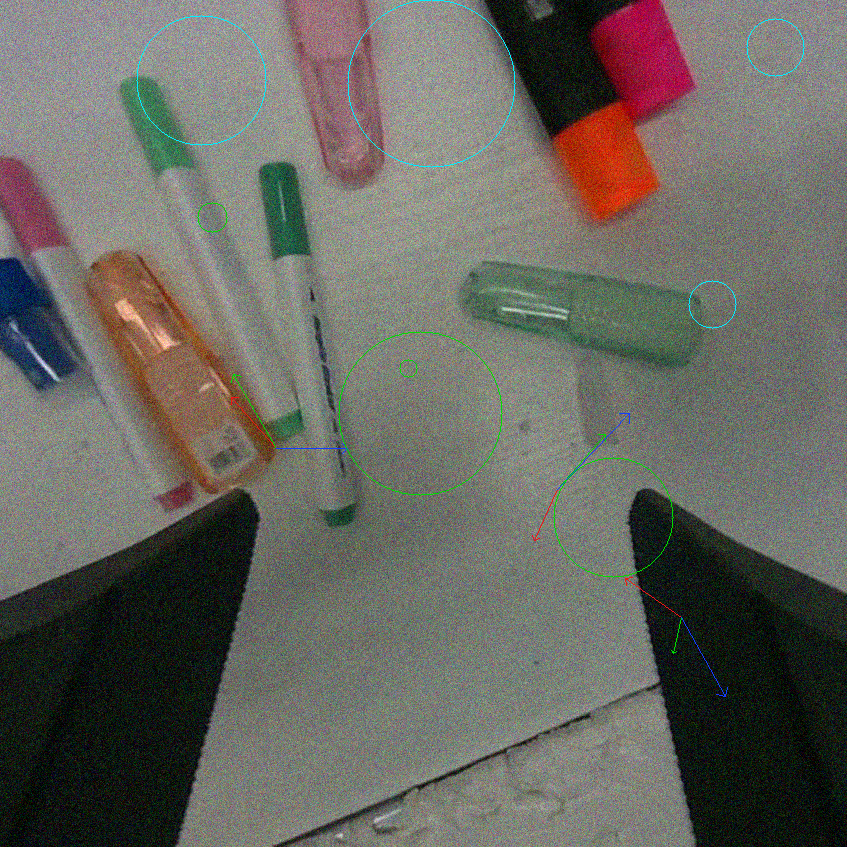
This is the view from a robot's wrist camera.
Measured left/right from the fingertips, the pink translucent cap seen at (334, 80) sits 3.5 cm left.
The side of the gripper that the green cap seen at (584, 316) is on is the right.
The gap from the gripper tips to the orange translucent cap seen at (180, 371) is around 11.9 cm.
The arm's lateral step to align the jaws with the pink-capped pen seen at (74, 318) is 11.7 cm left.
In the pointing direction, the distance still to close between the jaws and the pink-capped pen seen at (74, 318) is 9.0 cm.
